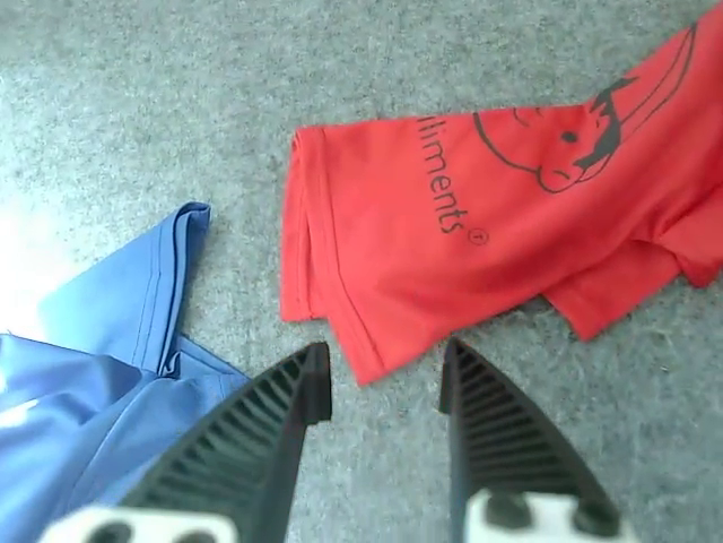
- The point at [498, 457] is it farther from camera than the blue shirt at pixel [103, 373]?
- no
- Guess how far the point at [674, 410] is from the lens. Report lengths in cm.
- 27.4 cm
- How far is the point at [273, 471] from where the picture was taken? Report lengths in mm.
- 89 mm
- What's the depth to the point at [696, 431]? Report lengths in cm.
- 27.0 cm
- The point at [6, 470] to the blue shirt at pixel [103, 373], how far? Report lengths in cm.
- 6.6 cm
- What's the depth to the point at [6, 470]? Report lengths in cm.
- 26.3 cm
